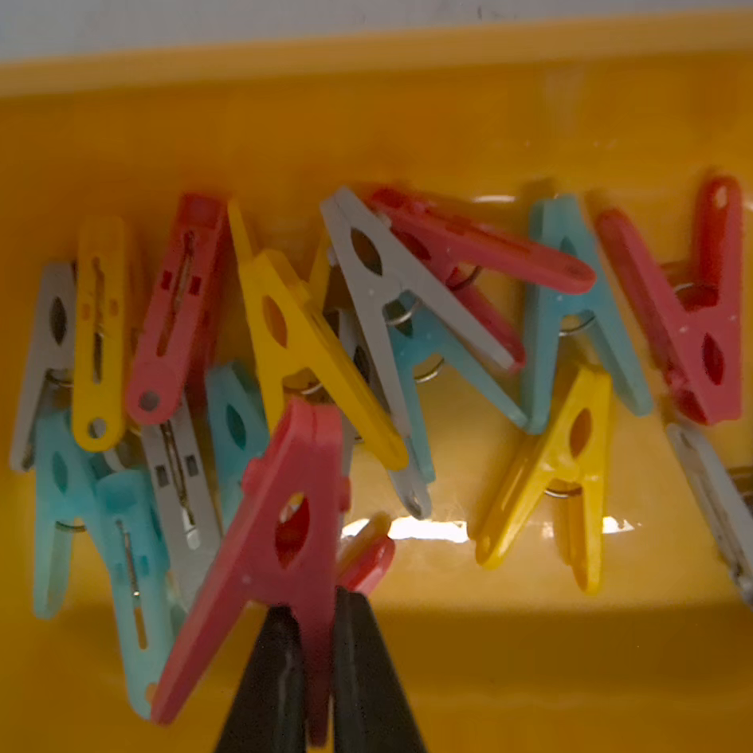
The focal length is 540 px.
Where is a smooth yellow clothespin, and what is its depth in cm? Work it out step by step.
Position in the image: (111, 288)
Endpoints: (102, 451), (112, 217)
Span in pixels = √((112 - 102)² + (451 - 217)²) = 234 px
True span ≈ 5.3 cm
Depth = focal length · true span / span in pixels = 540 · 5.3 / 234 = 12.2 cm
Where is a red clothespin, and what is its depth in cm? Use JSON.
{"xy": [689, 315], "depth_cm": 12.3}
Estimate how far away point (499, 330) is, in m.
0.128
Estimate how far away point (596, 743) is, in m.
0.143
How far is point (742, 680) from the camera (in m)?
0.140
